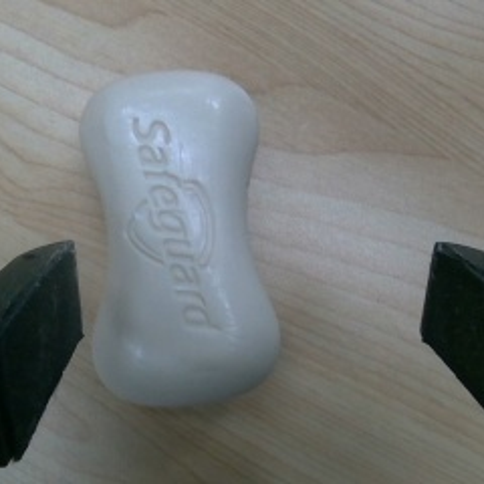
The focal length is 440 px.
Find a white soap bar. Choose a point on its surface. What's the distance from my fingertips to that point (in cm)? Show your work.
Where the fingertips would meet: pixel (251, 267), depth ≈ 11.2 cm
White soap bar: pixel (186, 329), depth ≈ 10.9 cm
Ahead = object depth − fingertip depth = 10.9 − 11.2 = -0.3 cm
Right of the fingertips ≈ -1.6 cm
Down from the fingertips ≈ 1.5 cm
Total distance = √(ahead² + right² + down²) = √((-0.3)² + (-1.6)² + 1.5²) = 2.2 cm
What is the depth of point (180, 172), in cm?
11.2
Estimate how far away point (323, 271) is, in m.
0.141
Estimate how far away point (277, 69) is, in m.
0.148
